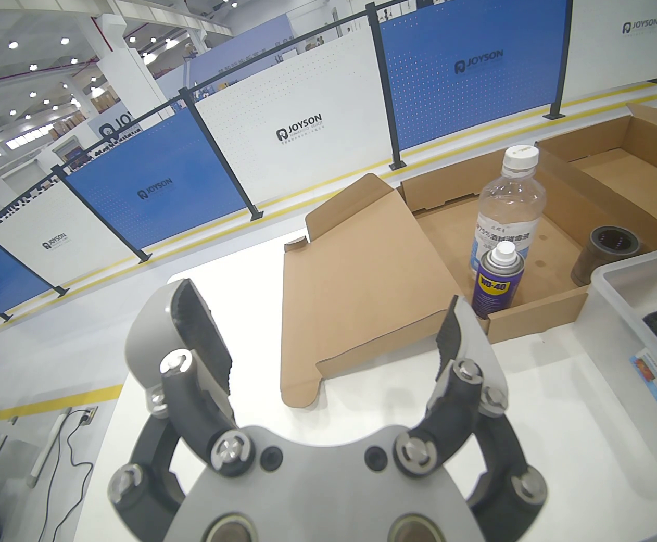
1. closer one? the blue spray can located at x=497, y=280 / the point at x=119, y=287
the blue spray can located at x=497, y=280
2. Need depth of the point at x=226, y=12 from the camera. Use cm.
about 239.2 cm
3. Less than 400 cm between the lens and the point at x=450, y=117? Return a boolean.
true
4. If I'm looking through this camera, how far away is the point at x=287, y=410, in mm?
about 324 mm
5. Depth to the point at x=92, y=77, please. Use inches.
about 100.1 in
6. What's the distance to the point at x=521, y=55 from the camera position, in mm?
about 1886 mm
